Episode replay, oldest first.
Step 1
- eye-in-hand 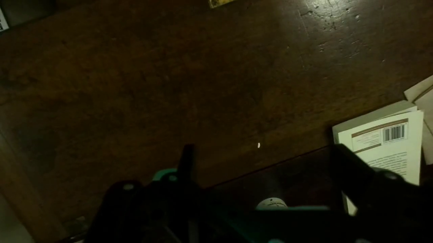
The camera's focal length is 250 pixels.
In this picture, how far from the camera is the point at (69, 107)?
Around 355 mm

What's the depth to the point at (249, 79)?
Around 362 mm

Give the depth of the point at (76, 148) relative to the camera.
Around 378 mm

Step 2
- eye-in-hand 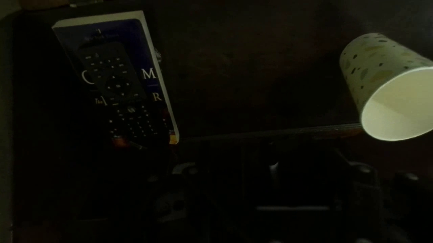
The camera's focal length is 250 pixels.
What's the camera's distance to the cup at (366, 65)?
Around 255 mm

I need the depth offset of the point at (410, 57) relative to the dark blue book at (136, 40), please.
Around -55 mm

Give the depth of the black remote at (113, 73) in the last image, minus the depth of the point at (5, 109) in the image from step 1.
-71 mm

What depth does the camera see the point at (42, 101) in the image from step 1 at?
Around 352 mm

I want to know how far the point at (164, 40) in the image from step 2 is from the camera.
Around 313 mm

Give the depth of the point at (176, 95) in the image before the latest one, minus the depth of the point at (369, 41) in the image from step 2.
79 mm

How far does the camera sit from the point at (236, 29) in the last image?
Around 301 mm

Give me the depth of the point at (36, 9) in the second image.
Around 293 mm

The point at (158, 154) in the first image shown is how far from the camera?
Around 393 mm

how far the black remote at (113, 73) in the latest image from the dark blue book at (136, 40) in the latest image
Around 46 mm

